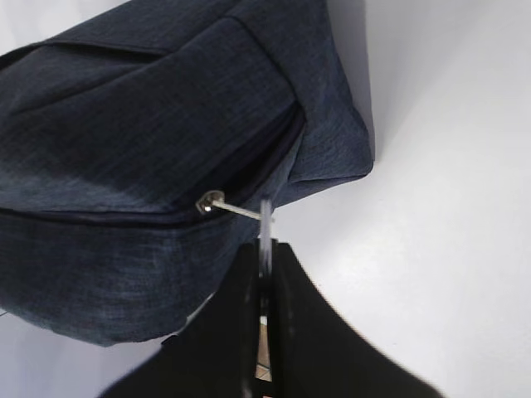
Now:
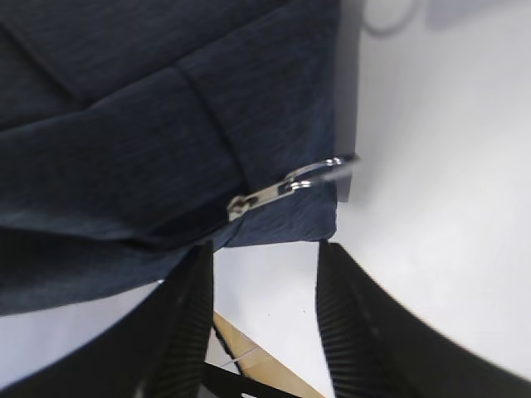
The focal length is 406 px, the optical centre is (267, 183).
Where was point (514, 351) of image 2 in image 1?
[505, 262]
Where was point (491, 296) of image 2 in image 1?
[478, 217]
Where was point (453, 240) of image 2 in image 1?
[441, 176]
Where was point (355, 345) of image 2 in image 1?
on the gripper
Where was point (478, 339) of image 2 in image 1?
[473, 260]
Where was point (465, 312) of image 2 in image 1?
[460, 237]
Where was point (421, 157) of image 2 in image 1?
[407, 110]
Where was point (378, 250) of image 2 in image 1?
[380, 202]
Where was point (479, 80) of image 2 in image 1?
[443, 37]
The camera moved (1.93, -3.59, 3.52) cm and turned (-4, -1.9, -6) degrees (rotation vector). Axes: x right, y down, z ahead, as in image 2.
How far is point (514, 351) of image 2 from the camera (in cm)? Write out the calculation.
In image 1: (505, 262)
Lens distortion: small
With the camera's turn undone = (505, 262) rotated by (4, 1.9, 6) degrees = (512, 259)
Parallax in y = 259 - 351 = -92 px
Pixels from centre = 259 - 183 = 76 px
Depth = (focal length · move down - pixels from centre · move ahead) / parallax = (406 · (-3.59) - 76 · 3.52) / (-92) = (-1457.54 - 267.52) / (-92) = -1725.06 / (-92) = 18.8 cm
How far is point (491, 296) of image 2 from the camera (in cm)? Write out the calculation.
In image 1: (478, 217)
Lens distortion: small
With the camera's turn undone = (478, 217) rotated by (4, 1.9, 6) degrees = (491, 212)
Parallax in y = 212 - 296 = -84 px
Pixels from centre = 212 - 183 = 29 px
Depth = (focal length · move down - pixels from centre · move ahead) / parallax = (406 · (-3.59) - 29 · 3.52) / (-84) = (-1457.54 - 102.08) / (-84) = -1559.62 / (-84) = 18.6 cm
